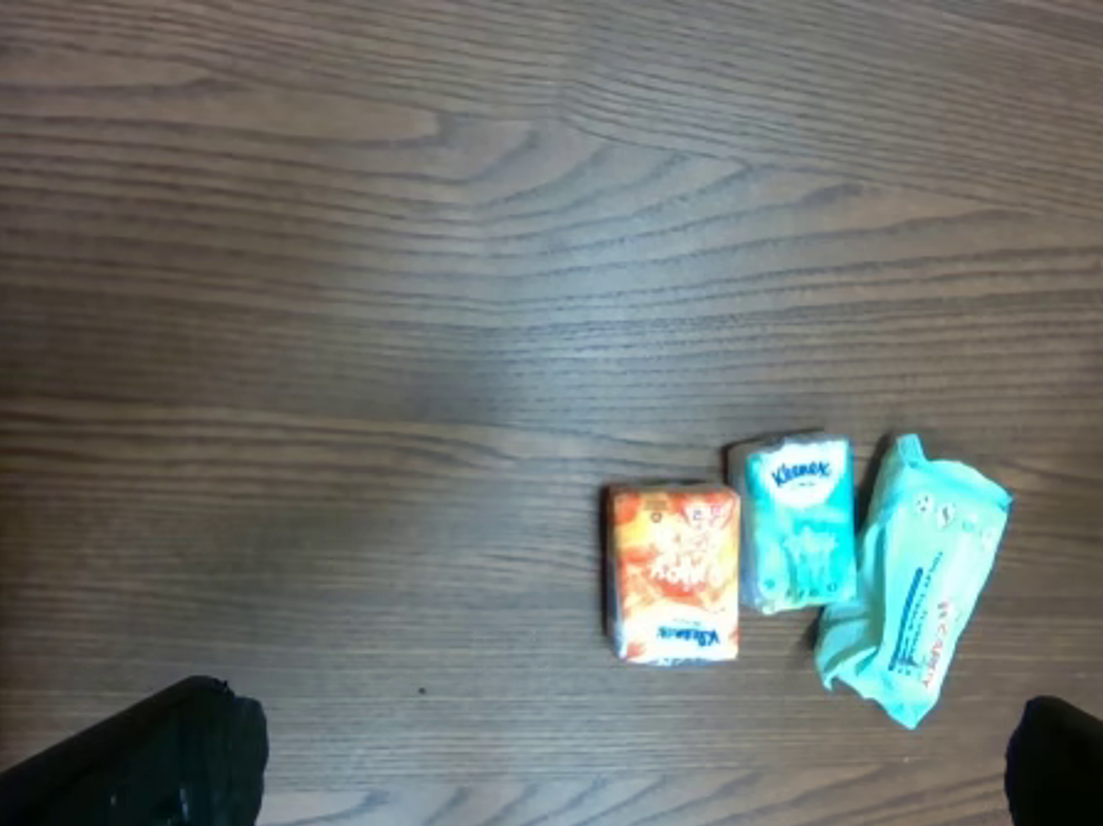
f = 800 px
- gripper opening for the orange tissue pack at (672, 533): 53 mm
- the teal tissue pack at (788, 472) physical width: 48 mm
- depth of the orange tissue pack at (672, 533): 328 mm
